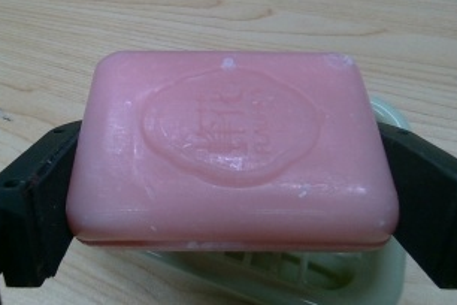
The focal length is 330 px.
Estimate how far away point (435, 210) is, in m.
0.07
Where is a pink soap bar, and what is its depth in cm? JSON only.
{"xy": [230, 156], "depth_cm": 7.6}
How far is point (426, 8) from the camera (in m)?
0.19
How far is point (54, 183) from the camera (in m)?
0.07
